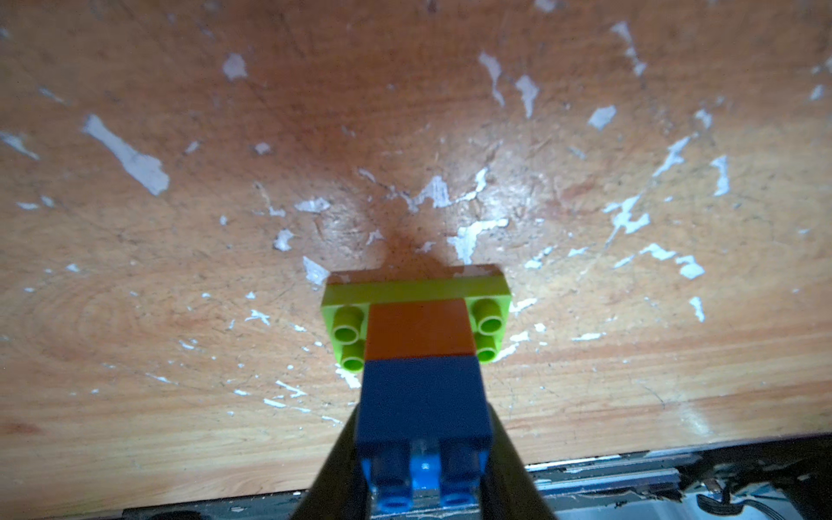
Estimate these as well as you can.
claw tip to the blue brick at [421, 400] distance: 2.8 centimetres
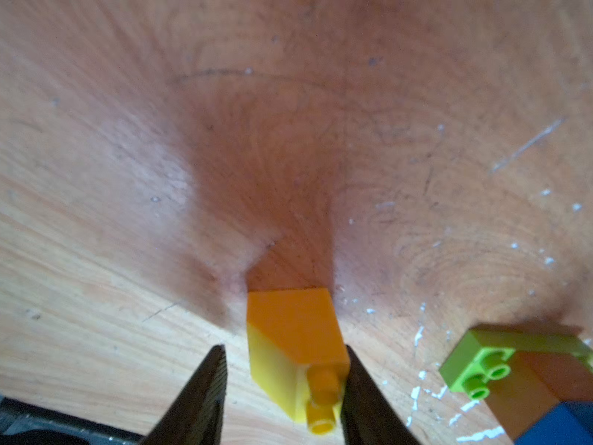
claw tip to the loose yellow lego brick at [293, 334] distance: 2.0 centimetres
